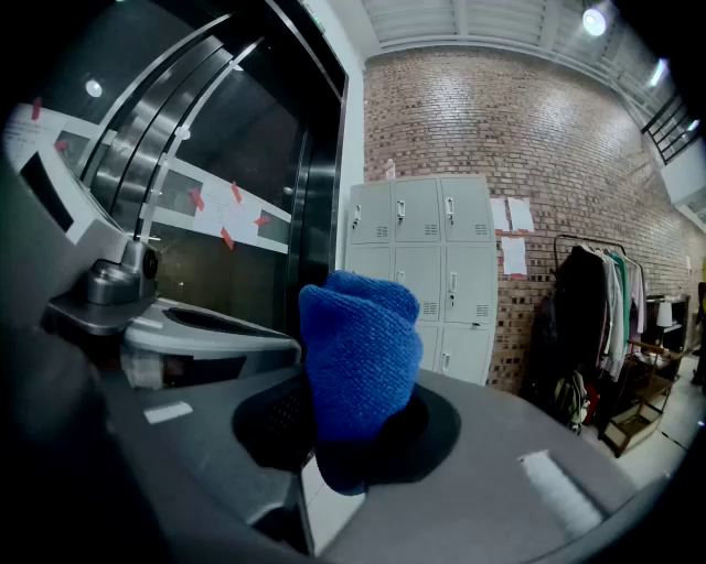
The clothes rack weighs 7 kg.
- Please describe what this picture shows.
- The picture shows a wide-angle indoor view of a blue fabric item at the gripper in the foreground, with grey lockers against a brick wall, dark glass panels to the left, and a clothes rack to the right.
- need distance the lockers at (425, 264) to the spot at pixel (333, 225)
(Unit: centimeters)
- 57.3 centimeters.
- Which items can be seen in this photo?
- The items in view include a blue cloth, a bank of grey lockers, a rack of hanging clothes, a brick wall with papers on it, and dark glass with papers taped to it.
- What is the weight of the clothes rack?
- The clothes rack weighs 7 kg.
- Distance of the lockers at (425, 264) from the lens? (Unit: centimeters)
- 88.5 centimeters.
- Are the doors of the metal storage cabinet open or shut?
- The visible doors of the metal storage cabinet are shut.
